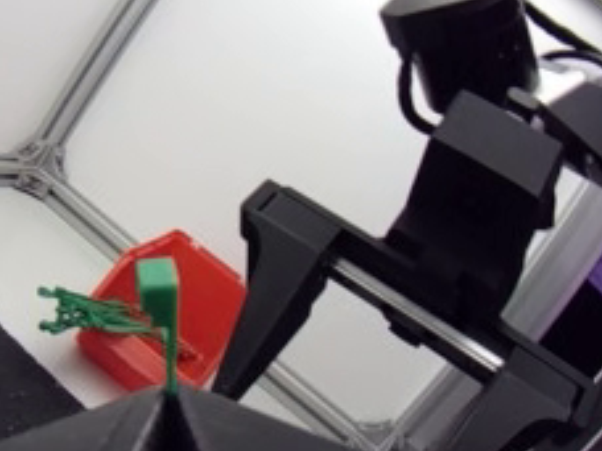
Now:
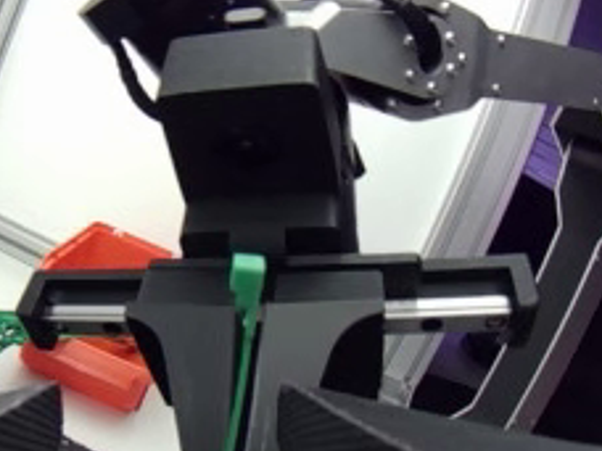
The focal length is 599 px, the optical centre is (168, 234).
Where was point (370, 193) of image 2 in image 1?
hidden
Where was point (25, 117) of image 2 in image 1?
[131, 112]
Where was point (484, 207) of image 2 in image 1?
[540, 305]
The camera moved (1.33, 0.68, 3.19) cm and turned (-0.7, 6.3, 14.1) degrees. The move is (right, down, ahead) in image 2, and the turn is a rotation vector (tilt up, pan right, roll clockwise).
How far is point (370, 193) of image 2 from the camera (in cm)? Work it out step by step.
In image 1: hidden, so can't triangulate
Depth by eye ~ 78.5 cm
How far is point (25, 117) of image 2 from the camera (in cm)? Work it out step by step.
In image 1: (131, 112)
Lens distortion: small
With the camera's turn undone = (131, 112) rotated by (0.7, -6.3, -14.1) degrees = (34, 124)
Shift in x = 34 - 25 = 9 px, too small to triangulate
Depth by eye ~ 88.2 cm
